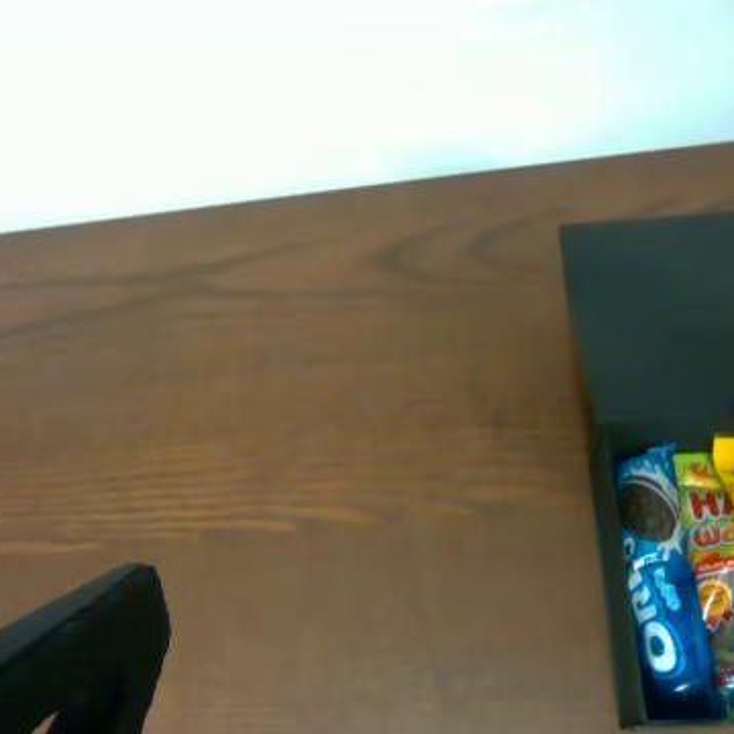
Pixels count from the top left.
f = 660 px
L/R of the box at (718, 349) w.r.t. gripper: Right.
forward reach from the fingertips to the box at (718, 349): 37.6 centimeters.
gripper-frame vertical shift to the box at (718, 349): 13.1 centimeters down.
